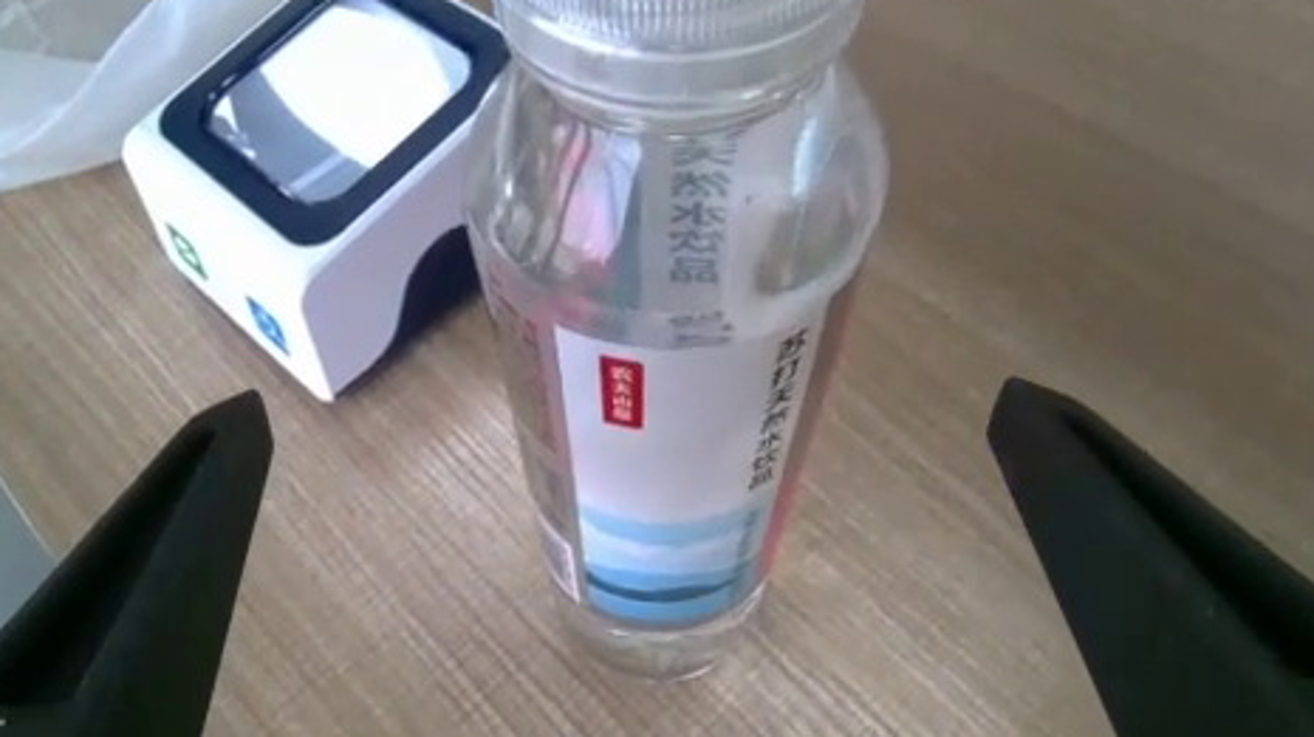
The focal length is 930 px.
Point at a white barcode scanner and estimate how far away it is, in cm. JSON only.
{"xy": [295, 165], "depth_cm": 26.3}
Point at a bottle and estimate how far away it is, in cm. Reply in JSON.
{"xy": [679, 179], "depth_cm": 9.6}
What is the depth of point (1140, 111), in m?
0.316
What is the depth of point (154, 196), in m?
0.288
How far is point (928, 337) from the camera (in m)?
0.283
